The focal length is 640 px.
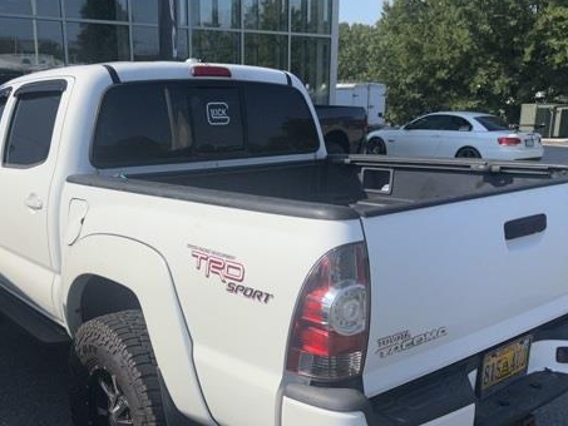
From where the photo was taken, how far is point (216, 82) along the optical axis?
372cm

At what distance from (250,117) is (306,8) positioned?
14.8m

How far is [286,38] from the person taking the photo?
17.5 metres

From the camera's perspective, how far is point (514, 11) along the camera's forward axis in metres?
30.4

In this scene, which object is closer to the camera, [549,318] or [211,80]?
[549,318]

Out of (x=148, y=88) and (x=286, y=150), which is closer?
(x=148, y=88)

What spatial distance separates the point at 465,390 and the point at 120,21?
1419 centimetres

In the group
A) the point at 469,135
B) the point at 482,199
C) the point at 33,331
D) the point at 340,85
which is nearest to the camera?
the point at 482,199

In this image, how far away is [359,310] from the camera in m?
1.95

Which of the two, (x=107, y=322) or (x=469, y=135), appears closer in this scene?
(x=107, y=322)

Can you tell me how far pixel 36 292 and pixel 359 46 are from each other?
7694cm

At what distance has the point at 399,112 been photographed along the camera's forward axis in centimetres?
3516

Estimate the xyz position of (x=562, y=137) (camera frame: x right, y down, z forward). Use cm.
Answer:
(1305, -353, 3105)

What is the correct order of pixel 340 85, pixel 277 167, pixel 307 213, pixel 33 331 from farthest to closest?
pixel 340 85
pixel 277 167
pixel 33 331
pixel 307 213

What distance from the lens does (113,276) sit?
2.58 meters

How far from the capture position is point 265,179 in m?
3.95

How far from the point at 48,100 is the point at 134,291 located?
5.24 feet

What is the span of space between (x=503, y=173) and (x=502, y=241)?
1359 mm

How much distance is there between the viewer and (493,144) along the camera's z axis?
599 inches

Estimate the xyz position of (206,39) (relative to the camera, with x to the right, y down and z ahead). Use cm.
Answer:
(-196, -435, 1621)

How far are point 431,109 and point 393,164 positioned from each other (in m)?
31.5

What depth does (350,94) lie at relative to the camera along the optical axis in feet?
93.4

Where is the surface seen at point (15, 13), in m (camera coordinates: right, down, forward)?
(-5.64, -4.20, 13.36)
